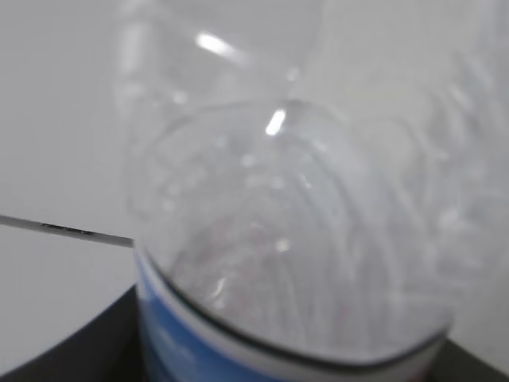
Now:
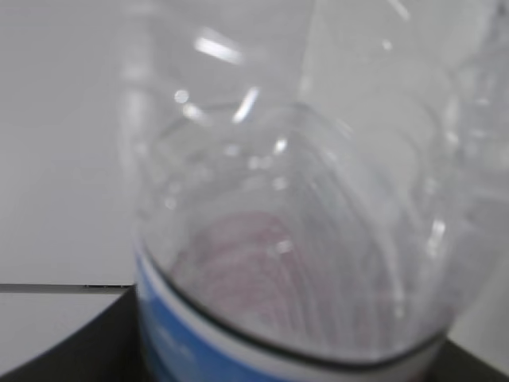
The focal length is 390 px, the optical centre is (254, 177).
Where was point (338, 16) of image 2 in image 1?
[354, 14]
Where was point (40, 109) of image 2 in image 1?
[31, 41]
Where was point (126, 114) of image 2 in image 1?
[120, 65]
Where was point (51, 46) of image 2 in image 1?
out of view
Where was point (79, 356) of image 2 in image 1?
on the gripper
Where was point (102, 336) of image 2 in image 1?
on the gripper
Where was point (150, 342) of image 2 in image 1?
on the gripper
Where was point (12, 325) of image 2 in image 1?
out of view
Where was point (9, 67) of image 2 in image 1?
out of view
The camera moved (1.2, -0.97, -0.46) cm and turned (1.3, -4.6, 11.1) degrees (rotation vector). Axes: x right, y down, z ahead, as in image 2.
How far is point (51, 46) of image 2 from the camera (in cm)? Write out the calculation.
In image 1: out of view, so can't triangulate
Depth by eye: about 34.3 cm
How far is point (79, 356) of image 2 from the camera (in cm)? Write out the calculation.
In image 1: it moves with the camera, so can't triangulate
Depth by eye: about 7.1 cm
